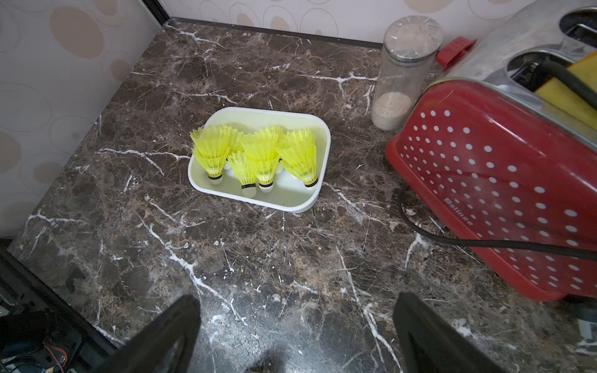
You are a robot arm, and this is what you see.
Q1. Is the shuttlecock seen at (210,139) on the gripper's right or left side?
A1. Left

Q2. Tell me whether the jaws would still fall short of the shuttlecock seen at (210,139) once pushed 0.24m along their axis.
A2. Yes

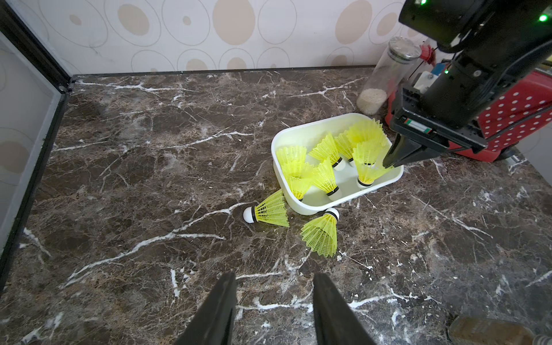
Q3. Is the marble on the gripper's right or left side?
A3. Left

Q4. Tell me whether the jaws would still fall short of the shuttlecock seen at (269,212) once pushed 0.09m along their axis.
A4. Yes

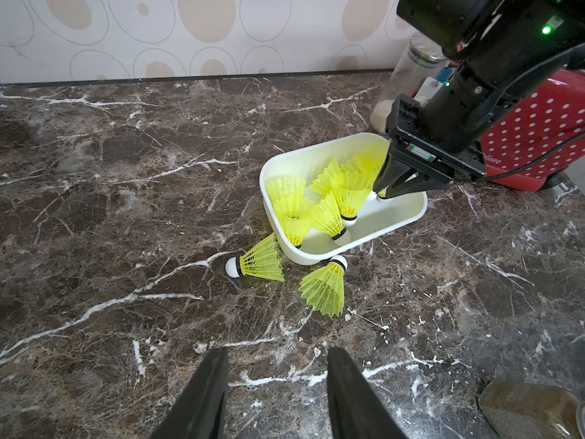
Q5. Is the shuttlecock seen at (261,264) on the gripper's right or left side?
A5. Left

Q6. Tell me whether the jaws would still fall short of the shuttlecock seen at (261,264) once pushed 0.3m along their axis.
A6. No

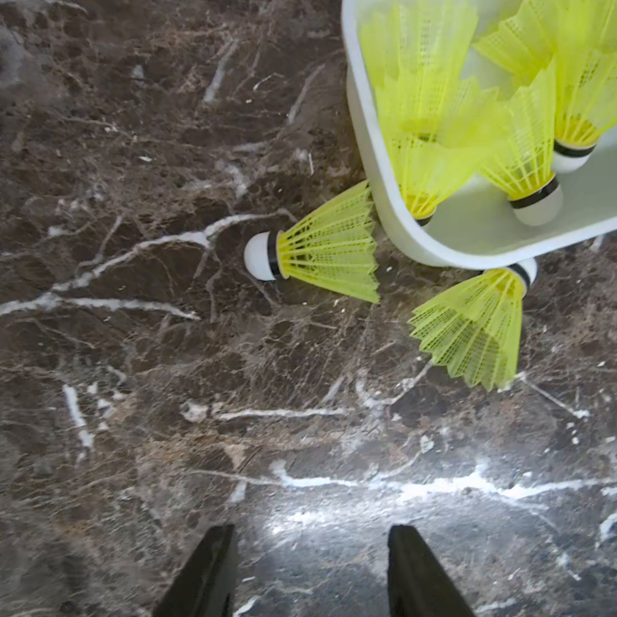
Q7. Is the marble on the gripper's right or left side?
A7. Left

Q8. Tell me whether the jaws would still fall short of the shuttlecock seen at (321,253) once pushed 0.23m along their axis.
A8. No

